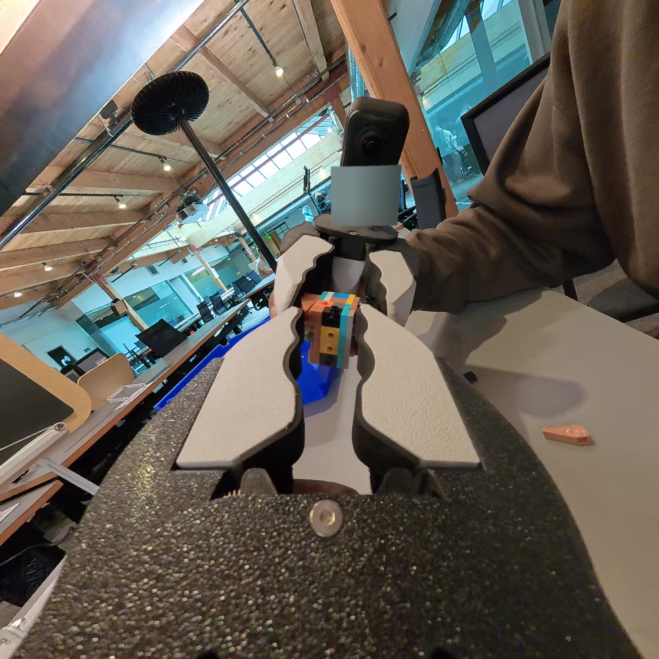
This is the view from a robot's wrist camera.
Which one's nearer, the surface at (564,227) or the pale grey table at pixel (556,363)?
pale grey table at pixel (556,363)

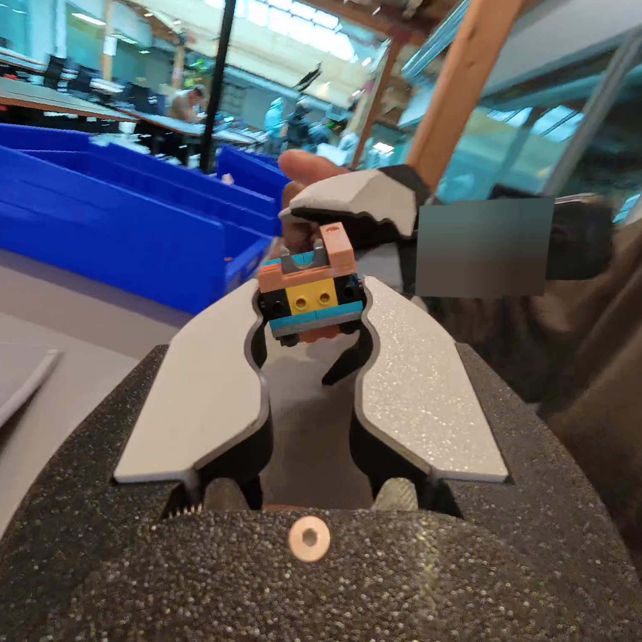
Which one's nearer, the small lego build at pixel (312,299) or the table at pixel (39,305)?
small lego build

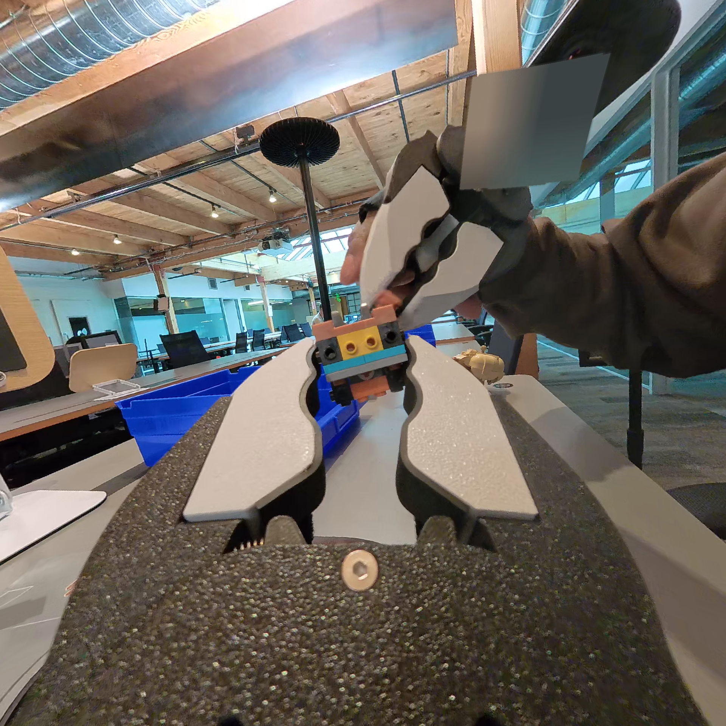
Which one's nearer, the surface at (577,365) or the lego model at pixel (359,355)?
lego model at pixel (359,355)

